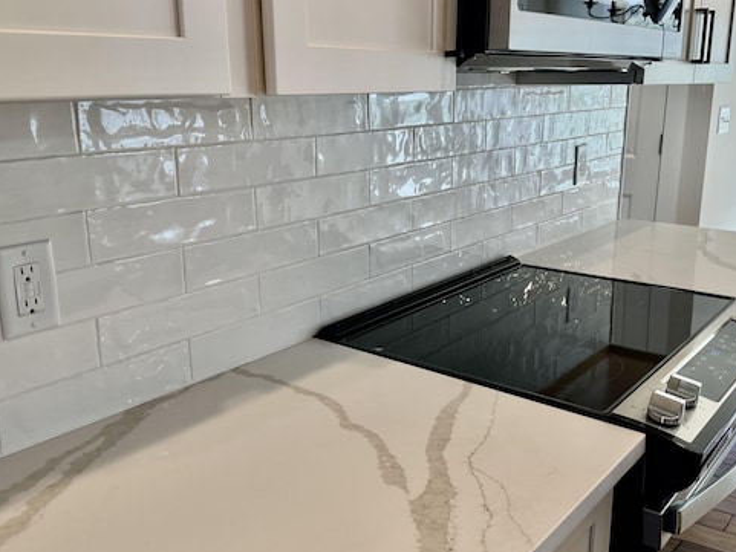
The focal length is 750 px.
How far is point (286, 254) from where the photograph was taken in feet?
4.32

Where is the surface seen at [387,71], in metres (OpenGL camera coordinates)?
(0.03, 0.29, -1.04)

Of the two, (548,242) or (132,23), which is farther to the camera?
(548,242)

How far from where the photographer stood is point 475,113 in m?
1.74

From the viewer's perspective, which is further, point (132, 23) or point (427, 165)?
point (427, 165)

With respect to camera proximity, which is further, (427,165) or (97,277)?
(427,165)

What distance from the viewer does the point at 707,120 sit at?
3.20 meters

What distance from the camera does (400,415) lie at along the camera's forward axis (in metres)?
1.11

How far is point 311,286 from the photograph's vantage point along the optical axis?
54.2 inches

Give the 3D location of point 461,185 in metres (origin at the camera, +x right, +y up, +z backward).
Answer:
(0.22, 0.21, -1.73)

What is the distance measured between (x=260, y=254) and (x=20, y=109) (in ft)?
1.48

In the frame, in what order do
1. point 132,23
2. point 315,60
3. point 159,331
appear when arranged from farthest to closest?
1. point 159,331
2. point 315,60
3. point 132,23

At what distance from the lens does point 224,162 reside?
119 centimetres

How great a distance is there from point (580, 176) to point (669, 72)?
44 centimetres

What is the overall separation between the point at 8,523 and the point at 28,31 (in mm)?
545

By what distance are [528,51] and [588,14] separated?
22 cm

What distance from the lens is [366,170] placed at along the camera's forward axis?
1.45 meters

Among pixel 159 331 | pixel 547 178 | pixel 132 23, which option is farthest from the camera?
pixel 547 178

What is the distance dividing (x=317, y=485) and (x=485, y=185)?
107 centimetres

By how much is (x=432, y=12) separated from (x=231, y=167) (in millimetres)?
392

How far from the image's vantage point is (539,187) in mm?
2046

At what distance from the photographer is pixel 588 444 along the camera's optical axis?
101 centimetres

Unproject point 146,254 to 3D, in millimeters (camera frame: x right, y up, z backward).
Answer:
(-325, 32, -1106)
